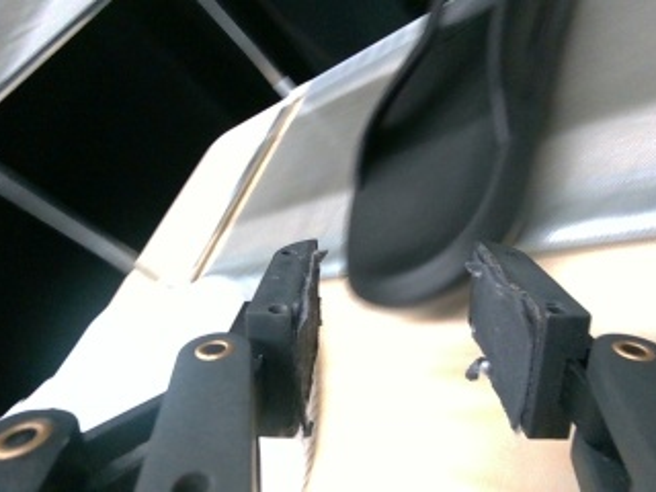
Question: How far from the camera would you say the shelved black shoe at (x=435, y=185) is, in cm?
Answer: Roughly 18.4cm.

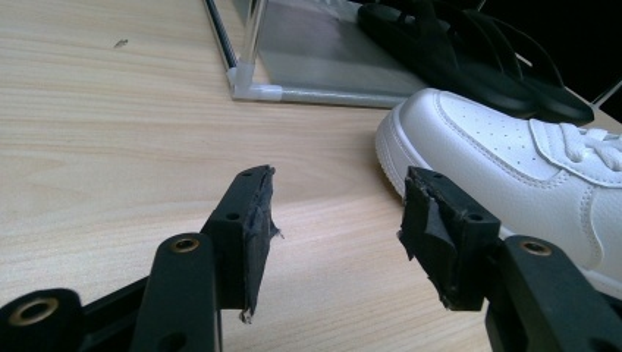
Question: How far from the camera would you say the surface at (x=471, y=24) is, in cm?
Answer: Roughly 37.7cm.

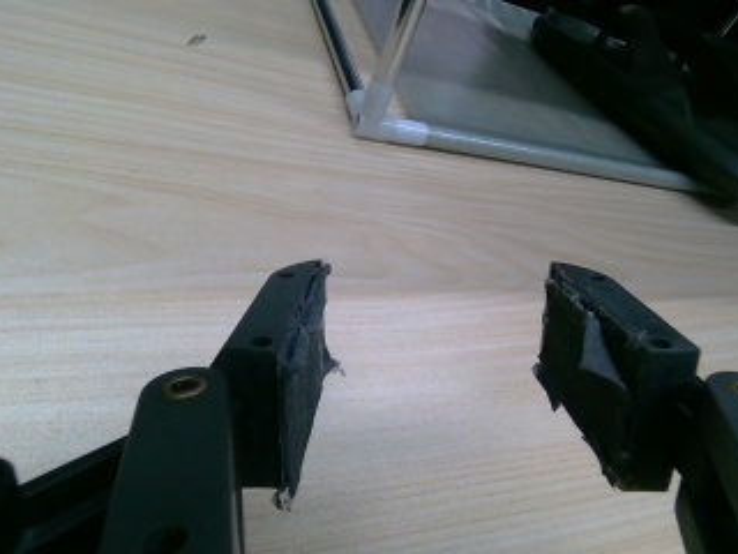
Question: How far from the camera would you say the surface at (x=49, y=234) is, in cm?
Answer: Roughly 14.9cm.

